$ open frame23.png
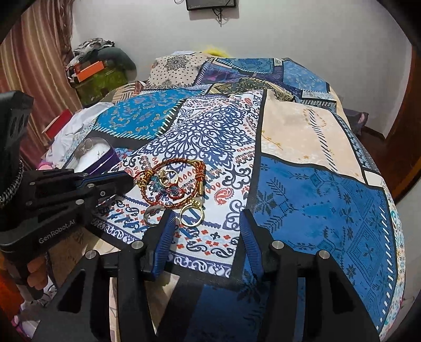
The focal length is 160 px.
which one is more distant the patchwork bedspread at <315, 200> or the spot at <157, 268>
Farther: the patchwork bedspread at <315, 200>

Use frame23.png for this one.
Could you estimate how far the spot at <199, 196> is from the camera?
Maybe 14.1 cm.

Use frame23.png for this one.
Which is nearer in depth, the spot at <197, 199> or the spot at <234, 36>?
Going with the spot at <197, 199>.

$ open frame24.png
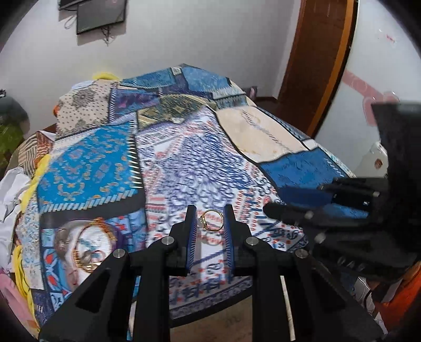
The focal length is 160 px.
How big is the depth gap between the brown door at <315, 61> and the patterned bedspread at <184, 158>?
By about 98.1 cm.

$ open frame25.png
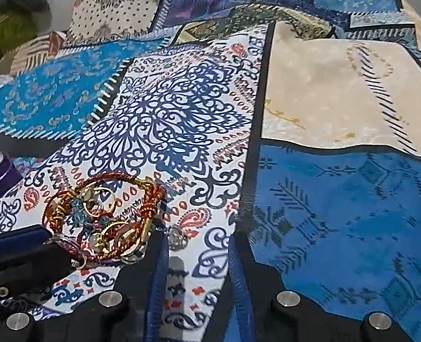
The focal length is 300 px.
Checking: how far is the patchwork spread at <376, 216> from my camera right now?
Estimated at 13.2 cm.

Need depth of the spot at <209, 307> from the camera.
10.6 cm or so.

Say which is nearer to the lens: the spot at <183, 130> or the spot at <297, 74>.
The closer one is the spot at <183, 130>.

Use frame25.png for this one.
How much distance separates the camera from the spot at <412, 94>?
The spot at <412, 94> sits about 22.0 cm away.

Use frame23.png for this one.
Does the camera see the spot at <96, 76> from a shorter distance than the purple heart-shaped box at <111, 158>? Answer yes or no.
No

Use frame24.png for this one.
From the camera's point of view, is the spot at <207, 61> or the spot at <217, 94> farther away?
It would be the spot at <207, 61>.

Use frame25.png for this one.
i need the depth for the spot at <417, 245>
11.5 cm or so.

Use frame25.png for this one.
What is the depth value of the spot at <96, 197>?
It's 16.6 cm away.

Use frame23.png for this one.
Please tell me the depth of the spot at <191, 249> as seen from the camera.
I'd estimate 10.0 cm.

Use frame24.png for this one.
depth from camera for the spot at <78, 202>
The camera is 18.7 cm from the spot at <78, 202>.

